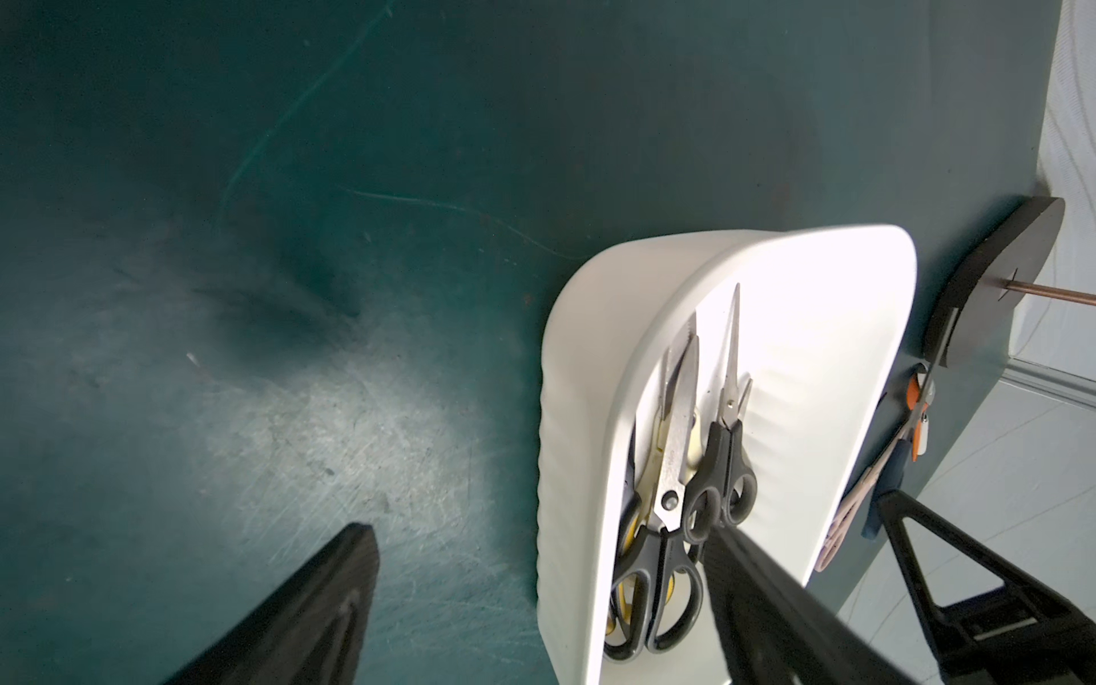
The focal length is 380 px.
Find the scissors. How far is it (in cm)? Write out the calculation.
Pixel: (656, 557)
Endpoints: (649, 650), (690, 327)
Apparent size = sqrt((690 - 649)**2 + (650 - 327)**2) = 326 px
Physical size ~ 16.6 cm
Depth = focal length * physical size / apparent size = 380 * 16.6 / 326 = 19.3 cm
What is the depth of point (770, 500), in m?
0.226
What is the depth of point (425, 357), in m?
0.135
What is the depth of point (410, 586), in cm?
16.7
